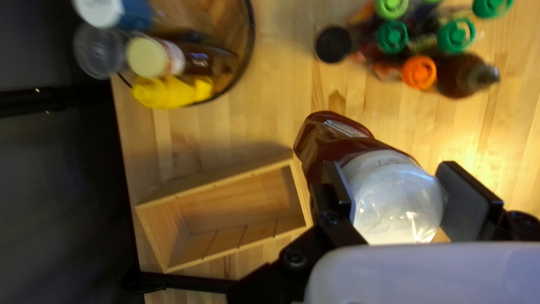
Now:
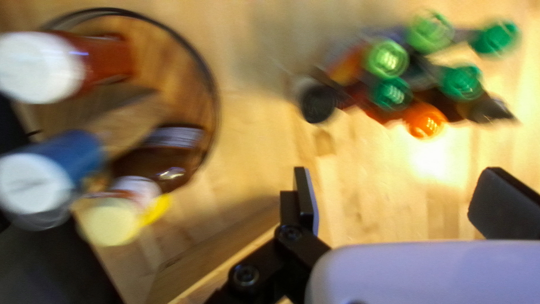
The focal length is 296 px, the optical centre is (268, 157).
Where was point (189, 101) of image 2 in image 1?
[231, 32]
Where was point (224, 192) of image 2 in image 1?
[239, 126]
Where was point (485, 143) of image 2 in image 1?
[492, 147]
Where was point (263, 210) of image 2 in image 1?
[268, 156]
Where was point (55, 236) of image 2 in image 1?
[93, 141]
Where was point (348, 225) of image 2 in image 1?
hidden
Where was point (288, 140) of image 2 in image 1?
[305, 94]
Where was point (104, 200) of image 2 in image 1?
[143, 38]
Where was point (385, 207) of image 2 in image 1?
hidden
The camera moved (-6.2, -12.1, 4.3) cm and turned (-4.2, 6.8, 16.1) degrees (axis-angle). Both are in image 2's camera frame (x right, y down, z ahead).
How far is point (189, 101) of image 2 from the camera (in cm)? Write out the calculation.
Match in image 1: (231, 32)
Lens distortion: small
Without the rotation = (231, 32) rotated by (4.2, -6.8, -16.1) degrees = (154, 23)
Parallax in y = 23 − 101 = -78 px
Pixels from centre = 23 − 157 = -134 px
Depth = (focal length × move down − pixels from centre × move ahead) / parallax = (296 × (-12.1) − (-134) × 4.3) / (-78) = (-3581.6 − (-576.2)) / (-78) = -3005.4 / (-78) = 38.5 cm
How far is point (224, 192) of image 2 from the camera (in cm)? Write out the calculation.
Match in image 1: (239, 126)
Lens distortion: small
Without the rotation = (239, 126) rotated by (4.2, -6.8, -16.1) degrees = (192, 118)
Parallax in y = 118 − 192 = -74 px
Pixels from centre = 118 − 157 = -39 px
Depth = (focal length × move down − pixels from centre × move ahead) / parallax = (296 × (-12.1) − (-39) × 4.3) / (-74) = (-3581.6 − (-167.7)) / (-74) = -3413.9 / (-74) = 46.1 cm
